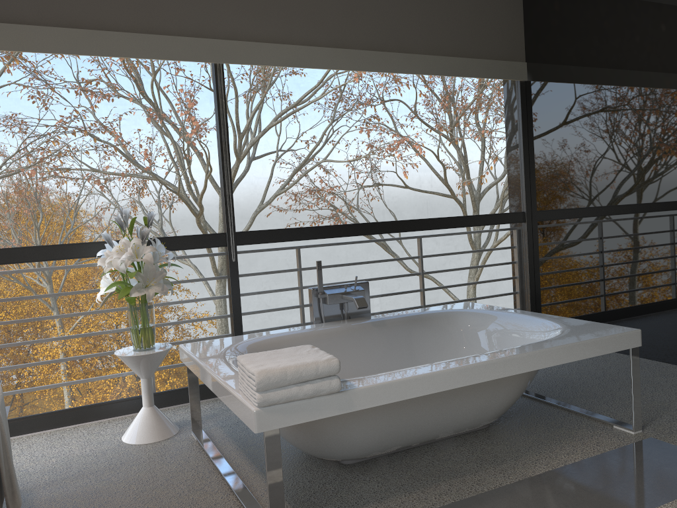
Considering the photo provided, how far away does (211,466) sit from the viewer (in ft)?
9.10

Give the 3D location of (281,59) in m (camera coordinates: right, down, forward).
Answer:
(-0.39, -1.28, 3.98)

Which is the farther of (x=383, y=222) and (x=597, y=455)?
(x=383, y=222)

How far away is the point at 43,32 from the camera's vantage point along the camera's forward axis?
3.35 m

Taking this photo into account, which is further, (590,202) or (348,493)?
(590,202)

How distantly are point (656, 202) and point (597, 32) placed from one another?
1336mm

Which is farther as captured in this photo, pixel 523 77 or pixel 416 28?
pixel 523 77

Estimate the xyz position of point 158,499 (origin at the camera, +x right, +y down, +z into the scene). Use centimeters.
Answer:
(-76, 106, 247)

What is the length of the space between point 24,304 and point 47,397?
7.45 metres

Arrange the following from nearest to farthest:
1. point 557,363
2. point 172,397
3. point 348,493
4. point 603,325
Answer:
1. point 348,493
2. point 557,363
3. point 603,325
4. point 172,397

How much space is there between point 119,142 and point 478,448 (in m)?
16.5

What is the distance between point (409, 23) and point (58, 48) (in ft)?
8.07

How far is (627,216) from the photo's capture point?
4.18m

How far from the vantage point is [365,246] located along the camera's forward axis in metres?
5.87

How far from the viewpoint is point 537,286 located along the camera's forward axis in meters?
5.03

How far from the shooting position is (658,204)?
13.0ft

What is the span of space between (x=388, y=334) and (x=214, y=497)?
4.73ft

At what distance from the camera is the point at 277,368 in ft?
6.64

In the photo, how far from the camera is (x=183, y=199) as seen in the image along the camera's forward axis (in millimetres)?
14771

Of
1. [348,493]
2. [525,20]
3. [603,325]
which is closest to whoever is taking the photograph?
[348,493]

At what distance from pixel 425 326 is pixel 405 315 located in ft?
0.46

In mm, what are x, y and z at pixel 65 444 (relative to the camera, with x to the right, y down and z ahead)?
(-1481, 1068, 3184)

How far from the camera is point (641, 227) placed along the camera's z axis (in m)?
4.09
